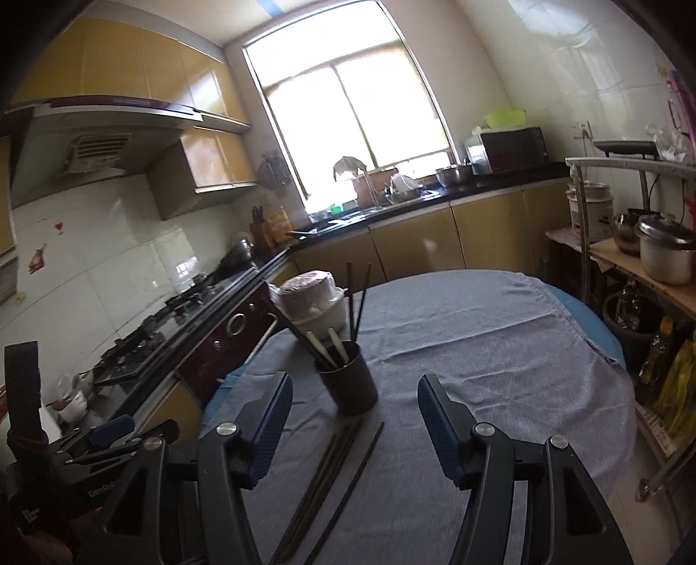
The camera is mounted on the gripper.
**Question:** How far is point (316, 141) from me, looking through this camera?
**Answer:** About 1.640 meters

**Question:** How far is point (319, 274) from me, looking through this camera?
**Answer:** About 0.692 meters

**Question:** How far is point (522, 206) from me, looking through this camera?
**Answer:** About 1.097 meters

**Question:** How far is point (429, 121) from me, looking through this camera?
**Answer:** About 1.483 meters

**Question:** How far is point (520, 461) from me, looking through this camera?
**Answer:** About 0.064 meters

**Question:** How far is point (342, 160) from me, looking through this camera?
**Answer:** About 1.451 meters

